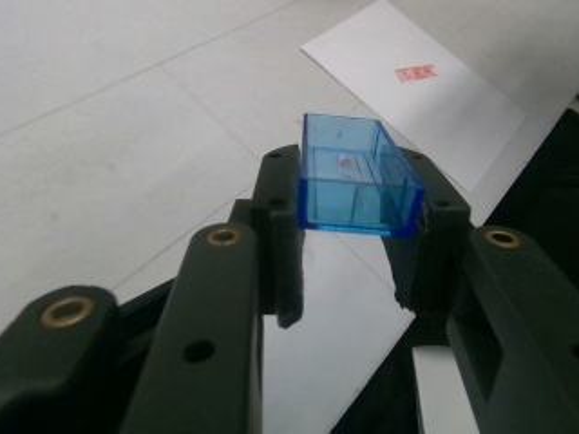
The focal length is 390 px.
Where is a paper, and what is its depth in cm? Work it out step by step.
Location: (451, 113)
Opposite edges: (344, 22), (498, 153)
Apparent span = sqrt((498 - 344)^2 + (153 - 22)^2) = 202 px
Physical span ≈ 14.6 cm
Depth = focal length * physical span / apparent span = 390 * 14.6 / 202 = 28.2 cm
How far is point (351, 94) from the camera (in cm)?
25.6
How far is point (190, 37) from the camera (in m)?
0.240
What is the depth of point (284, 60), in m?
0.253
